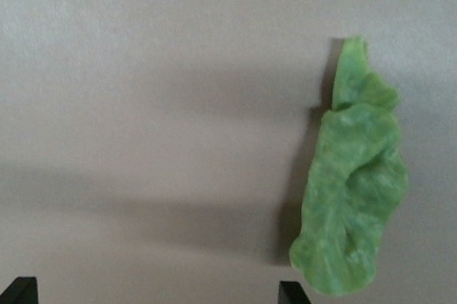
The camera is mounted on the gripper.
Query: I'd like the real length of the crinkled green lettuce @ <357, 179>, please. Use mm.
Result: Estimated 129 mm.
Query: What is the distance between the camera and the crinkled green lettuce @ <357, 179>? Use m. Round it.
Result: The camera is 0.25 m from the crinkled green lettuce @ <357, 179>.
